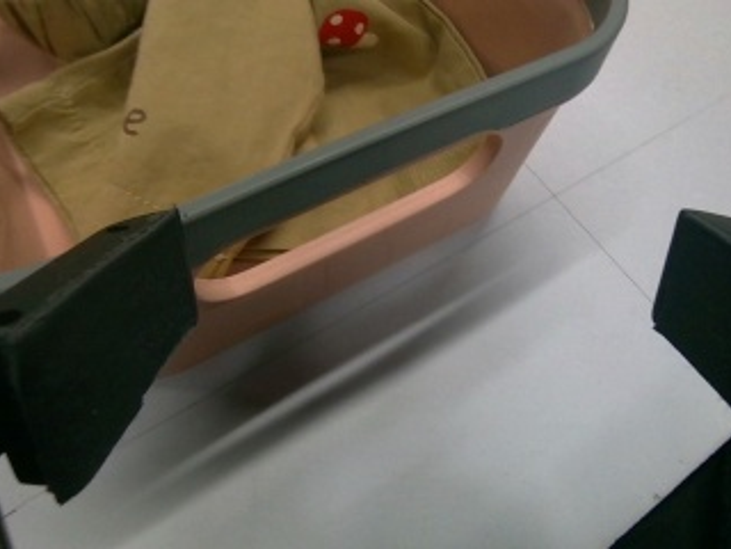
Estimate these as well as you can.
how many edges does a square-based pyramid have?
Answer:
8 edges
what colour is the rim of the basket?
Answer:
grey-green
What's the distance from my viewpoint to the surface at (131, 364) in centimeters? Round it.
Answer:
7 centimetres
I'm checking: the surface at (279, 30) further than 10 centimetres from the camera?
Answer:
yes
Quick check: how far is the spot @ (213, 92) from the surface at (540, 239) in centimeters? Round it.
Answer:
13 centimetres
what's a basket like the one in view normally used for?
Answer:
It's used for holding and carrying things like laundry.
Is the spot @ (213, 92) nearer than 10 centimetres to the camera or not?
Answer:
no
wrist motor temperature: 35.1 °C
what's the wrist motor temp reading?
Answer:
35.1 °C
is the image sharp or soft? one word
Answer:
Soft
